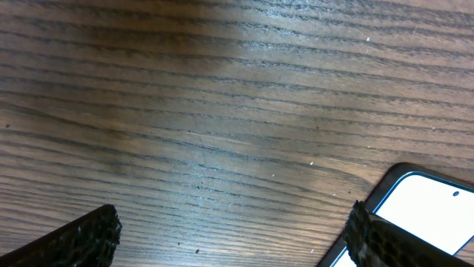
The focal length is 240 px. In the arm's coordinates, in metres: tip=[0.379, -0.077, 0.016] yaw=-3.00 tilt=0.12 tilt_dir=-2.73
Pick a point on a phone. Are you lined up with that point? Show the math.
Phone: pixel (418, 199)
Going straight down, the gripper lands at: (230, 184)
Gap right in the picture ≈ 0.098 m
Gap up in the picture ≈ -0.011 m
Picture right, in the arm's axes = (cos(yaw), sin(yaw)) = (cos(-3.00), sin(-3.00)) = (-0.990, -0.141)
Picture up, in the arm's axes = (-sin(yaw), cos(yaw)) = (0.141, -0.990)
Move = gap right · picture right + gap up · picture up = 0.098 · (-0.990, -0.141) + (-0.011) · (0.141, -0.990) = (-0.099, -0.003) m
Target = tip + move = (0.379, -0.077) + (-0.099, -0.003) = (0.280, -0.080) m
Distance to move = √((-0.099)² + (-0.003)²) = 0.099 m
Lined up (within 0.02 m)? 0.099 ≥ 0.02, so no
